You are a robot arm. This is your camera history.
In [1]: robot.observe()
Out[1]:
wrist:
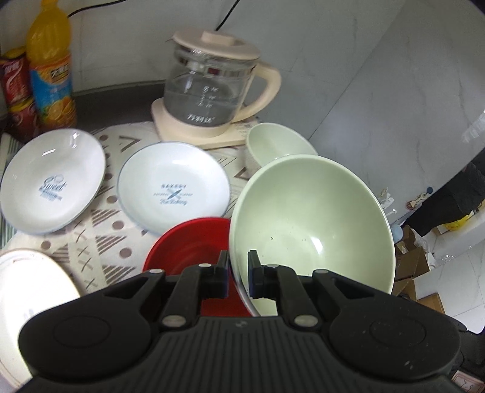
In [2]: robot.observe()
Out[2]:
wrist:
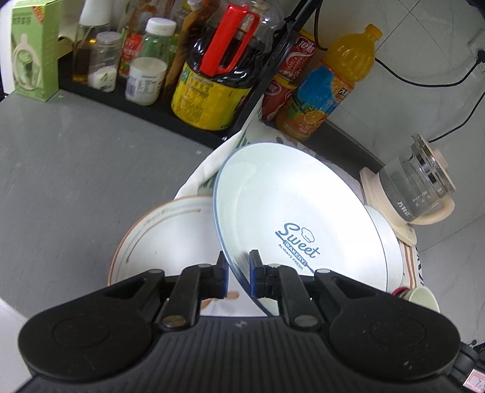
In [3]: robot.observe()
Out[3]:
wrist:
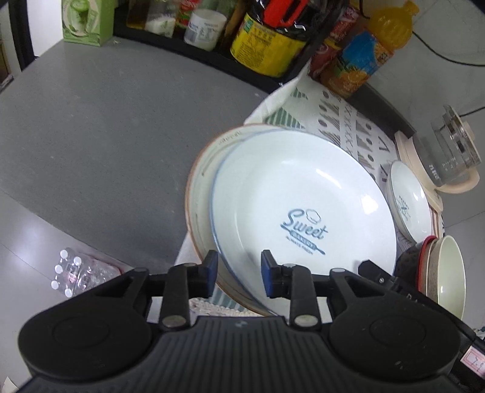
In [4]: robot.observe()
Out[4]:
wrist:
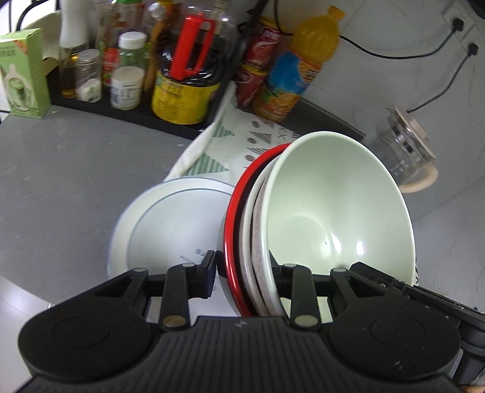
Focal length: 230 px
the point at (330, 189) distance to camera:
18.2 centimetres.
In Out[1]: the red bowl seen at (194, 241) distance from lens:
26.0 centimetres.
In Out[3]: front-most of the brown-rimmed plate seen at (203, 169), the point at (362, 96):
The brown-rimmed plate seen at (203, 169).
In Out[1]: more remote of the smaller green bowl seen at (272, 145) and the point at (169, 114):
The smaller green bowl seen at (272, 145).
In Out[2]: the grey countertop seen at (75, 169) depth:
20.7 centimetres.
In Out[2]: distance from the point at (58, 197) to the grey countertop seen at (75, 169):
4.1 centimetres.
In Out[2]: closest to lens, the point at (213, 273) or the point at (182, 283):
The point at (182, 283).
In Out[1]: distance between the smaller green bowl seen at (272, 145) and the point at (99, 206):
33.1 centimetres.
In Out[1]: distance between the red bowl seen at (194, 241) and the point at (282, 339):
21.9 centimetres.
